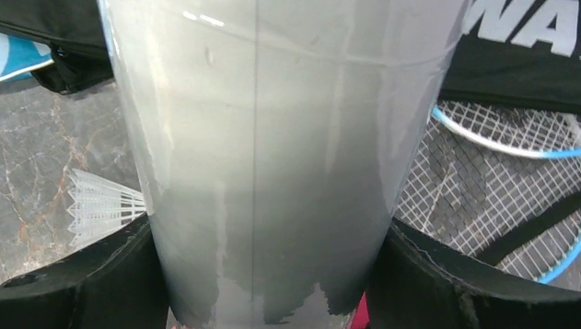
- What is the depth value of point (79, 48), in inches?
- 11.1 inches from the camera.
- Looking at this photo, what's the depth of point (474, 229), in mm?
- About 366 millimetres.
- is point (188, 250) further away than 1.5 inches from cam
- yes
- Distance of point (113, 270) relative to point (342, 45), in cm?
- About 6.4 centimetres.
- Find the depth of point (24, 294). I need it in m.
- It's about 0.058 metres away.
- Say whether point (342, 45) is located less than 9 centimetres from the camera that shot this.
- yes
